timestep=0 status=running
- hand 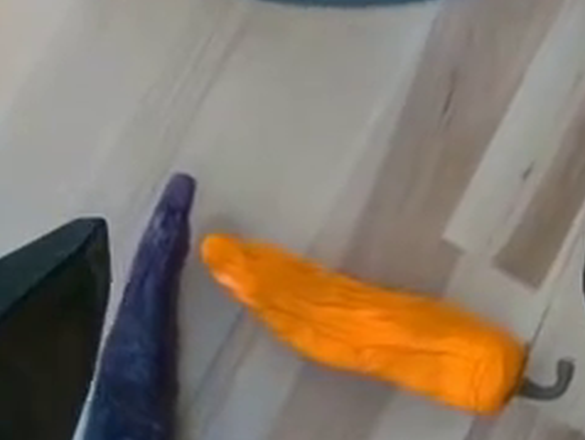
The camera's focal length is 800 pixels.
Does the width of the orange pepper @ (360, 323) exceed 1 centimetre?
Yes.
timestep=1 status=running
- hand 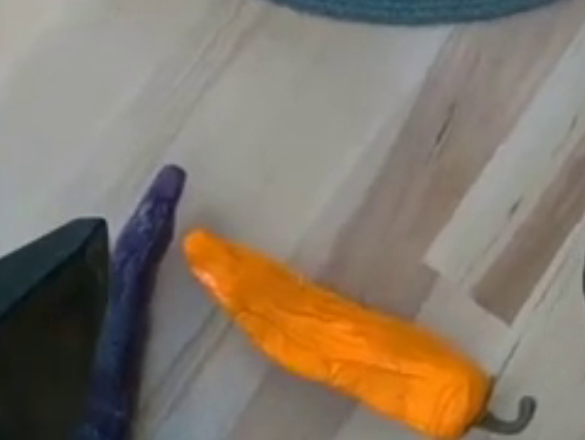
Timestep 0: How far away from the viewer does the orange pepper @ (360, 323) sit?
I'd estimate 28.8 centimetres.
